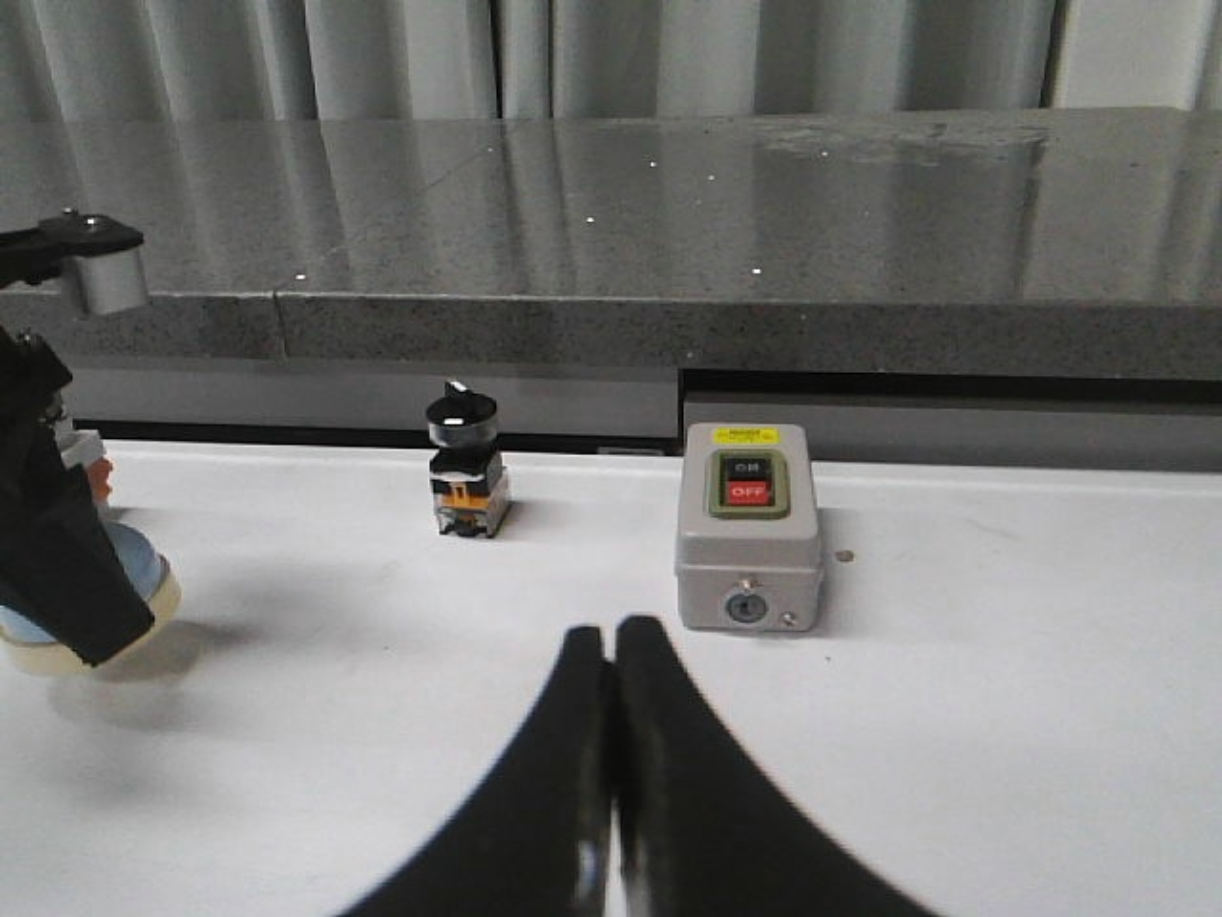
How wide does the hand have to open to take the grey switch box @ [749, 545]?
5.6 centimeters, roughly.
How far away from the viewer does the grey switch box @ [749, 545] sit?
37.3 centimeters.
